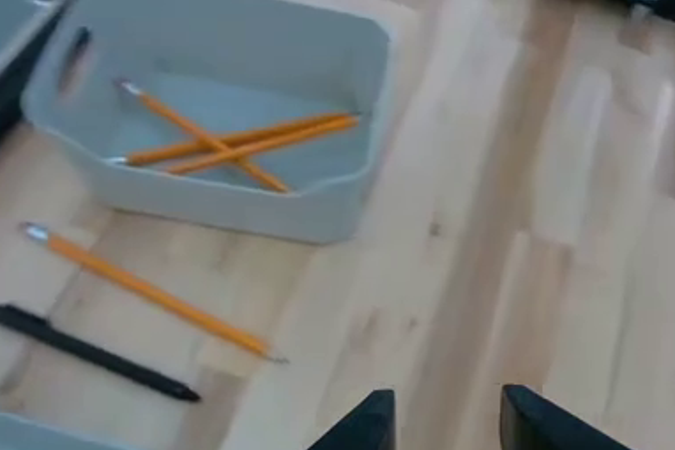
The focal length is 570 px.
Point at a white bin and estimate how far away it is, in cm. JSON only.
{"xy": [251, 60], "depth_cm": 41.0}
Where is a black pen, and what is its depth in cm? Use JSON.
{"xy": [11, 316], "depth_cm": 33.6}
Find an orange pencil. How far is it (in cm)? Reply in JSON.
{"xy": [338, 124], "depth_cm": 42.1}
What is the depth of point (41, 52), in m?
0.408
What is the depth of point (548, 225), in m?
0.427
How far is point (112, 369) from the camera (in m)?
0.333
